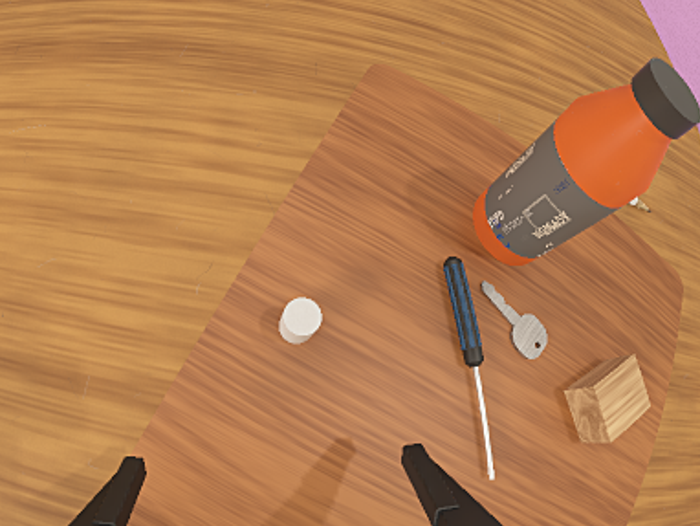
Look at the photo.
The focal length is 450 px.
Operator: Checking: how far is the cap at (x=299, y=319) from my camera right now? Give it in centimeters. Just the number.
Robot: 19.4
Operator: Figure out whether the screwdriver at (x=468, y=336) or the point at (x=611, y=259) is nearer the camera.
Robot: screwdriver at (x=468, y=336)
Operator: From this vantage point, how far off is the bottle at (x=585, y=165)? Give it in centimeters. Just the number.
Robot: 17.1
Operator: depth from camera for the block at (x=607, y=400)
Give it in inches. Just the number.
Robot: 8.5
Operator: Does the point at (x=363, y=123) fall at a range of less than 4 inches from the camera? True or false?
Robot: False.
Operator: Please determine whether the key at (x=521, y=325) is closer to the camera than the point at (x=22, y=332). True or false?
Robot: False.
